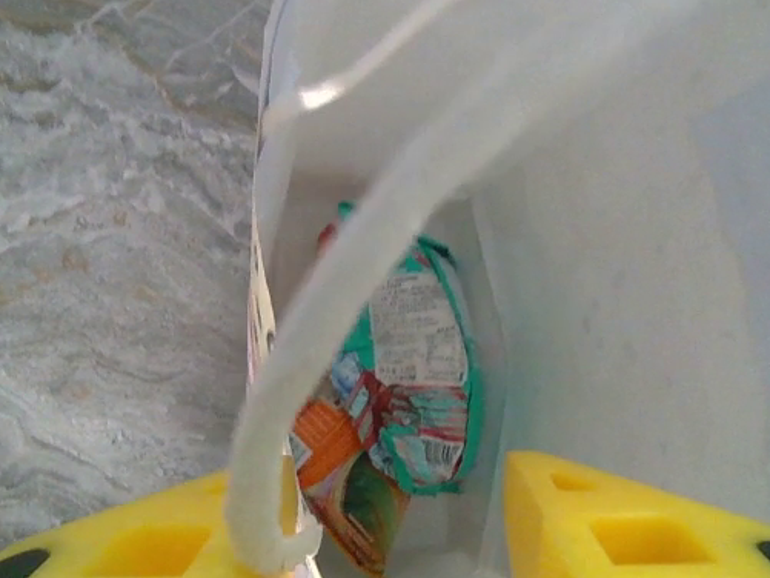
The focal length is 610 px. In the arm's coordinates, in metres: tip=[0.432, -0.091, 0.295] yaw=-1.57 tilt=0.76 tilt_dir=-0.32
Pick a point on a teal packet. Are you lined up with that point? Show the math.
Teal packet: pixel (406, 372)
Going straight down, the gripper lands at: (257, 440)
Gap right in the picture ≈ 0.062 m
Gap up in the picture ≈ 0.034 m
Picture right, in the arm's axes = (cos(yaw), sin(yaw)) = (cos(-1.57), sin(-1.57)) = (0.001, -1.000)
Picture up, in the arm's axes = (-sin(yaw), cos(yaw)) = (1.000, 0.001)
Move = gap right × picture right + gap up × picture up = 0.062 × (0.001, -1.000) + 0.034 × (1.000, 0.001) = (0.034, -0.062) m
Target = tip + move = (0.432, -0.091) + (0.034, -0.062) = (0.466, -0.153) m
Length of the move = √(0.034² + (-0.062)²) = 0.071 m
Lined up (within 0.02 m)? 0.071 ≥ 0.02, so no
